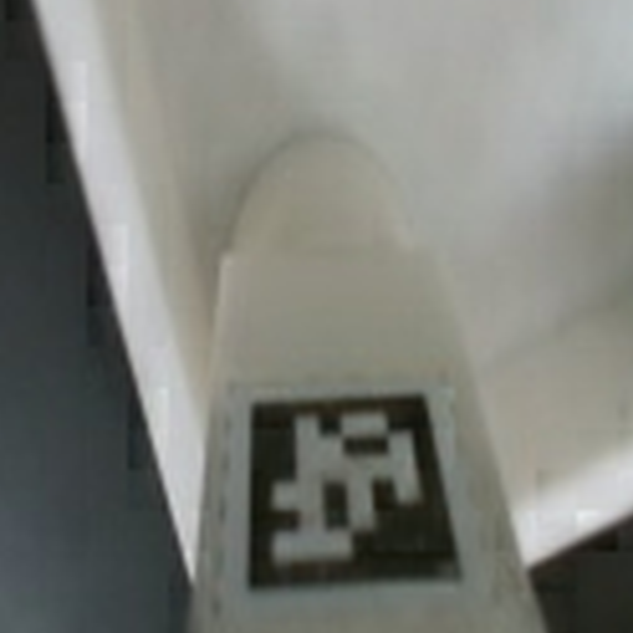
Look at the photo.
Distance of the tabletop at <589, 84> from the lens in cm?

It's about 14.0 cm away.

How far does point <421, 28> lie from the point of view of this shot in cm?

13.5 cm from the camera.

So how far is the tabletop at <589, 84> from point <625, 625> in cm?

About 6.9 cm, straight-line.

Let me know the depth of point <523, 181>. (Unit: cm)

The depth is 14.4 cm.

